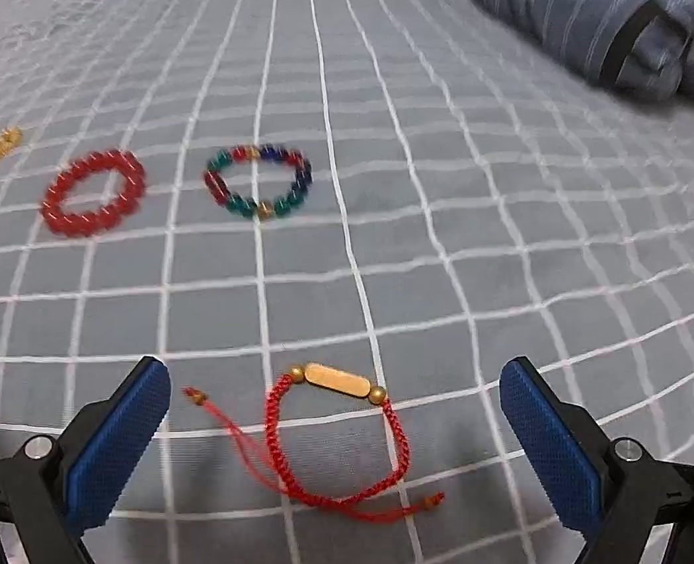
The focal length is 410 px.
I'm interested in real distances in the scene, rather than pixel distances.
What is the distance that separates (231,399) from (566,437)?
0.137 metres

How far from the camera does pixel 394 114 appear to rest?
28.3 cm

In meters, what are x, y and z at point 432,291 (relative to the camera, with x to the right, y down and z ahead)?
(0.044, 0.005, 0.205)

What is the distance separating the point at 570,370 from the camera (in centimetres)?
18.3

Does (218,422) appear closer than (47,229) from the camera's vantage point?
Yes

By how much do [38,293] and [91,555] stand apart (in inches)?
5.58

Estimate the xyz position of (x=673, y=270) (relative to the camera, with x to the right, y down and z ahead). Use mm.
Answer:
(230, -2, 218)

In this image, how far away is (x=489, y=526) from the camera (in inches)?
5.69

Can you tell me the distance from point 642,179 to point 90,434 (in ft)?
1.220

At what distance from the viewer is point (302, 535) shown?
0.140m

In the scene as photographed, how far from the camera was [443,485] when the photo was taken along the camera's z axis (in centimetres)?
15.5

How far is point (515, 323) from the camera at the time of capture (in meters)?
0.198

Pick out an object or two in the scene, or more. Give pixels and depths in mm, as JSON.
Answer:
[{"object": "gold bar", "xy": [338, 380], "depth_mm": 174}]

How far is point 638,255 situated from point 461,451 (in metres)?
0.183

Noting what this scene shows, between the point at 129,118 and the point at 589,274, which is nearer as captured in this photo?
the point at 589,274

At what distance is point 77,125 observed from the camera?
0.859 feet

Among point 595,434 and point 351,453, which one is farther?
point 351,453

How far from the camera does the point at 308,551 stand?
0.136 metres
